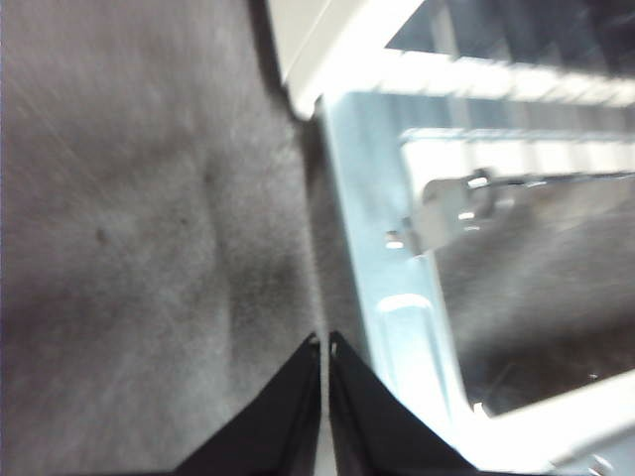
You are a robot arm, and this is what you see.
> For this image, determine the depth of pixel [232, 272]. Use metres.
0.174 metres.
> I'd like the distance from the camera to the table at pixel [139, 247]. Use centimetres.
16.4 centimetres.
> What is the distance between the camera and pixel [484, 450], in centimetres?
15.4 centimetres.
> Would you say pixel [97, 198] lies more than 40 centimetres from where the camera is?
No.
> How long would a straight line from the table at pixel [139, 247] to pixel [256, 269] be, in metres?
0.044 metres.
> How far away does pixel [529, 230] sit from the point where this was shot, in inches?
9.5 inches.
